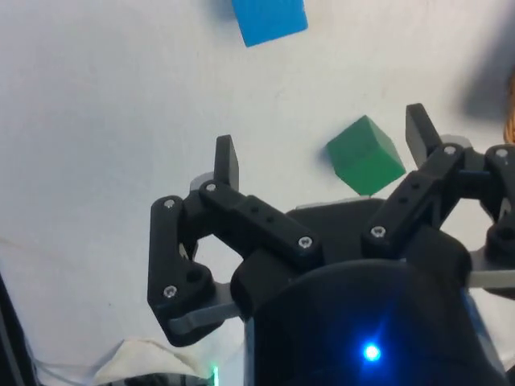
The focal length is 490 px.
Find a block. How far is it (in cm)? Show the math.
Position in the image: (365, 160)
Endpoints: (344, 131), (385, 185)
Size in the image = sqrt((385 - 344)^2 + (185 - 131)^2) = 68 px
Real size ≈ 6.7 cm
Distance from the camera = focal length * real size / size in the image = 490 * 6.7 / 68 = 48.3 cm
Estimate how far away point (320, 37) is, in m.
0.423
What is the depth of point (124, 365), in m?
0.752
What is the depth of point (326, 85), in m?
0.456
